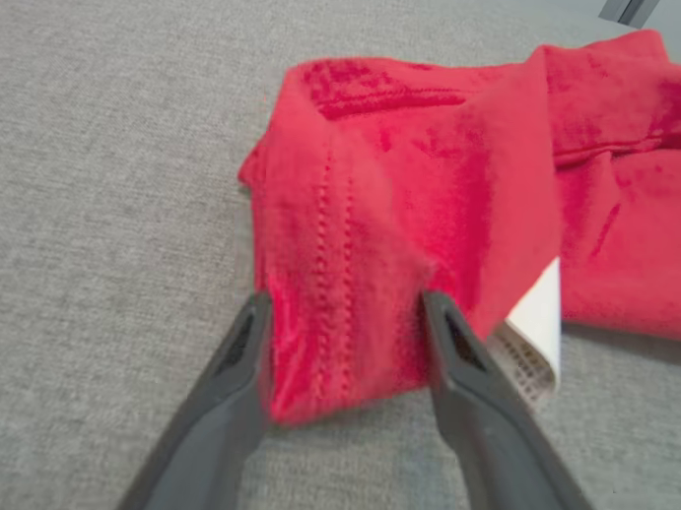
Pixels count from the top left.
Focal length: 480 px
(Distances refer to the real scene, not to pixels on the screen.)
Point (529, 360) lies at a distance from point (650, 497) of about 4.5 cm.
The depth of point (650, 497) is 10.8 cm.
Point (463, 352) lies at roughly 8.7 cm from the camera.
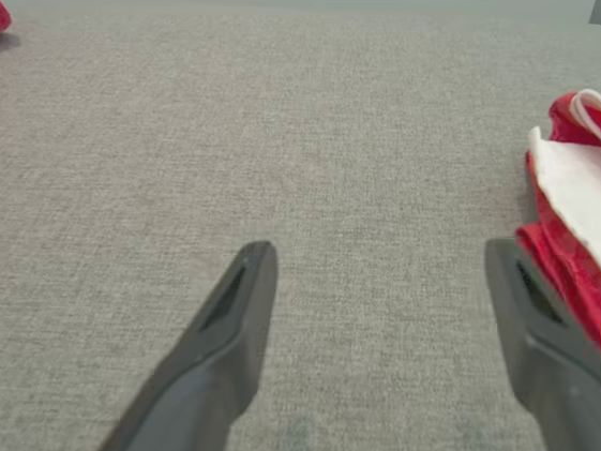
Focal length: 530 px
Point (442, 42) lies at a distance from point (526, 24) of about 8.2 cm.
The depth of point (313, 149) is 23.0 cm.
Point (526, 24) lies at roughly 35.1 cm from the camera.
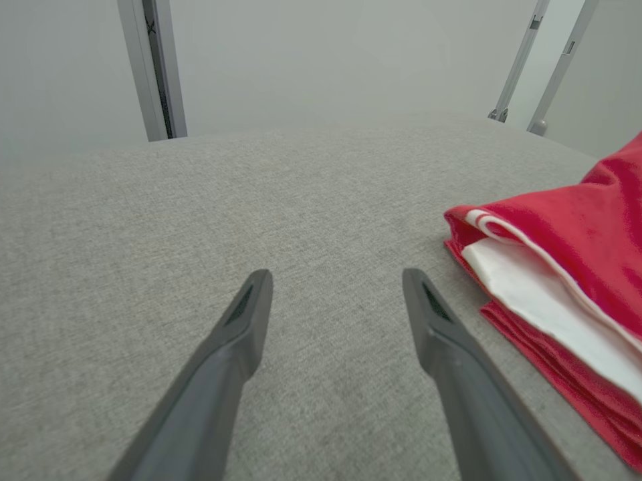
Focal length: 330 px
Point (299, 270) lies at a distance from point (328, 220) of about 4.9 cm.
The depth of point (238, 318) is 8.5 cm.
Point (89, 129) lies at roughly 49.7 cm from the camera.
